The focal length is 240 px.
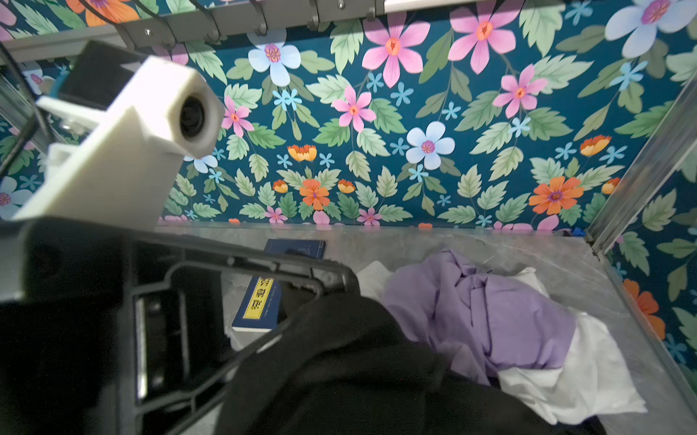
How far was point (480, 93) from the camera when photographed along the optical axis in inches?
15.08

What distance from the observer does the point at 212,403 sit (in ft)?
0.26

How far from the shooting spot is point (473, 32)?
33.4 cm

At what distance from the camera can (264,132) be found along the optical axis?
1.591 ft

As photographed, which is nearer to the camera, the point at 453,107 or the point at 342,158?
the point at 453,107

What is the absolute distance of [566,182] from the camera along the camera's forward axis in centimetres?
45.5

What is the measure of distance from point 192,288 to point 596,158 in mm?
576

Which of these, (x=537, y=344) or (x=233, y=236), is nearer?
(x=537, y=344)

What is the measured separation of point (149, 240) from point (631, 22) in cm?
51.5

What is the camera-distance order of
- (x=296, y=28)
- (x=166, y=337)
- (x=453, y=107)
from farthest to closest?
1. (x=453, y=107)
2. (x=296, y=28)
3. (x=166, y=337)

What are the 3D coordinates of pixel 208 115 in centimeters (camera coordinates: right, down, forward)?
(-7.8, -4.5, 12.2)

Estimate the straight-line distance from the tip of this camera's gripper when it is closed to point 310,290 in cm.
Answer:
3.0

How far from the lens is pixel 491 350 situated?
31.6 cm

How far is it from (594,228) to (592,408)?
363 millimetres

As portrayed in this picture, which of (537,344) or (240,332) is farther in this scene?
(240,332)

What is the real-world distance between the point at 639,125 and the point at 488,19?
0.949ft

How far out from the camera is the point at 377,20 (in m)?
0.34

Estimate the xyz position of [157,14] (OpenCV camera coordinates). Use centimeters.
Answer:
(-28.9, -25.5, 34.0)

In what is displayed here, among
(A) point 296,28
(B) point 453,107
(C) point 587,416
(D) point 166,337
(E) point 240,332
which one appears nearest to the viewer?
(D) point 166,337

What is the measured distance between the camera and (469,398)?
0.249ft

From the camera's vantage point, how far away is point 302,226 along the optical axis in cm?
61.8

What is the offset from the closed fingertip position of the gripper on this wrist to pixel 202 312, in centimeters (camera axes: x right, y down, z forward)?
(-6.3, -1.3, 0.2)

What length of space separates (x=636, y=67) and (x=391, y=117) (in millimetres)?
336

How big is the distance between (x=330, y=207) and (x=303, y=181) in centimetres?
8.6

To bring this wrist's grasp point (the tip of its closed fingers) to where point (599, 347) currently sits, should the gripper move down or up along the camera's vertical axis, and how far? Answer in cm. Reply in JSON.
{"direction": "down", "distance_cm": 10.8}

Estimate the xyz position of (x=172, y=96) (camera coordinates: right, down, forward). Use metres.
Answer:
(-0.079, -0.044, 0.100)

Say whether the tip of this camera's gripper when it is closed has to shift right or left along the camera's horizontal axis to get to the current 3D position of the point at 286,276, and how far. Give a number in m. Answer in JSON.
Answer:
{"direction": "left", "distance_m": 0.030}
